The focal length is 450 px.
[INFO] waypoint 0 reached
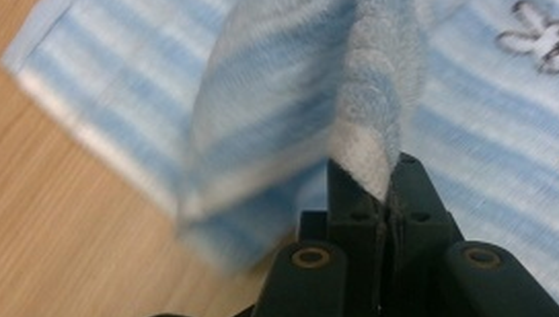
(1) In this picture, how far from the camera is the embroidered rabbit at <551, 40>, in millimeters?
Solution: About 149 millimeters
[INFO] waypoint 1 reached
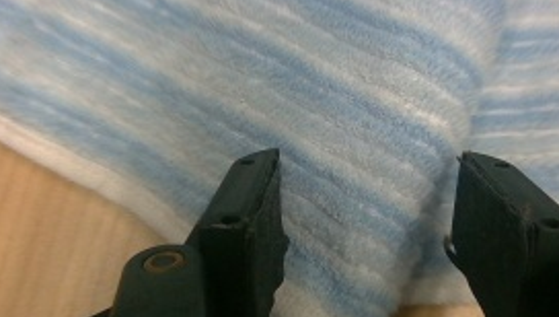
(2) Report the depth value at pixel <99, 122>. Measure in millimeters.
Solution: About 134 millimeters
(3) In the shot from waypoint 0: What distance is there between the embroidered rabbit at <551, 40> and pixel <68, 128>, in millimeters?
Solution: About 192 millimeters
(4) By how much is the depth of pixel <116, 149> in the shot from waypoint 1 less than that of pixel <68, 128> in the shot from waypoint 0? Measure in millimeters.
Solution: 63 millimeters
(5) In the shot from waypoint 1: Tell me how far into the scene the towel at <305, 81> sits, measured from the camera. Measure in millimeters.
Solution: About 113 millimeters
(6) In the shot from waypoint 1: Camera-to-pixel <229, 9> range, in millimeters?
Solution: About 123 millimeters
